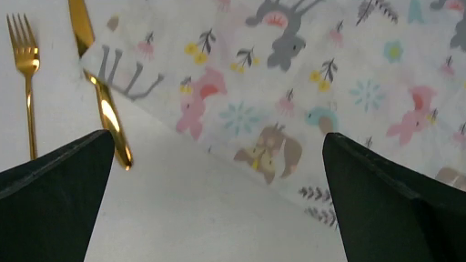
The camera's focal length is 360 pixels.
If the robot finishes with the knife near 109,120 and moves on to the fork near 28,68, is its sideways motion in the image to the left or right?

Left

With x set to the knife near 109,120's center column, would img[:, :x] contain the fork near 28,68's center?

Yes

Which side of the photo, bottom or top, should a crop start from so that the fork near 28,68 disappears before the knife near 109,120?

Top

